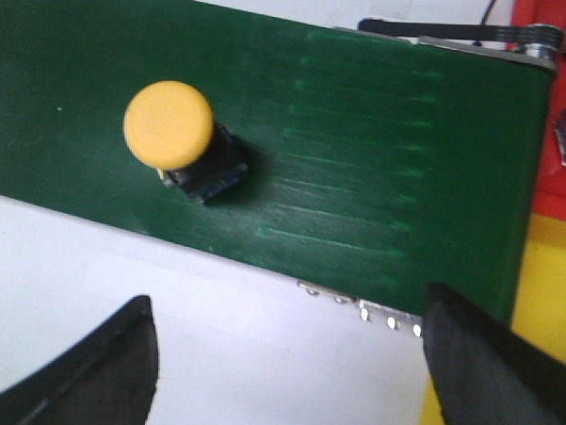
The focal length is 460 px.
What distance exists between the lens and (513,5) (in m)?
0.310

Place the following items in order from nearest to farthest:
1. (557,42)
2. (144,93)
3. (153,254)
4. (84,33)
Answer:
(144,93) < (557,42) < (84,33) < (153,254)

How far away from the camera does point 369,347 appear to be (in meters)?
0.310

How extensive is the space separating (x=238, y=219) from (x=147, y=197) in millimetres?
55

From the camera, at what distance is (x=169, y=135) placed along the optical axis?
0.685 ft

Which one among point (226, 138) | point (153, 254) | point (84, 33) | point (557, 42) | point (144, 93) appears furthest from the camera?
point (153, 254)

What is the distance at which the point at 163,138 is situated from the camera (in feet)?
0.684

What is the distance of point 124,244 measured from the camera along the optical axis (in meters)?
0.339

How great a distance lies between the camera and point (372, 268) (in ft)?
0.815

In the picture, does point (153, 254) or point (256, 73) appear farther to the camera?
point (153, 254)

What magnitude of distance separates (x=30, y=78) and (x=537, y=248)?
0.338m

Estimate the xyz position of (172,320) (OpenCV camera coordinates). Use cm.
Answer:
(-7.7, 7.5, 32.7)

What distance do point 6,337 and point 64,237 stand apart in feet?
0.261

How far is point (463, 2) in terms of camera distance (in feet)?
1.122

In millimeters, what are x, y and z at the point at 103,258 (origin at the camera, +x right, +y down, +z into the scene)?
(-130, 33, 339)

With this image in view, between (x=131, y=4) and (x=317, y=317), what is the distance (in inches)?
9.26

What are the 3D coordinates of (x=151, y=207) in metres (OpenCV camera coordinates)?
(-0.076, -0.003, 0.267)

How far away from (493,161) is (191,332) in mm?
221

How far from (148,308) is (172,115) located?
12.2 centimetres

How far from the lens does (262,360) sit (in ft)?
1.037

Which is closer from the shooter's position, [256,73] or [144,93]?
[144,93]

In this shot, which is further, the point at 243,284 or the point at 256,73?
the point at 243,284

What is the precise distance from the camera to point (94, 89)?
0.927 ft
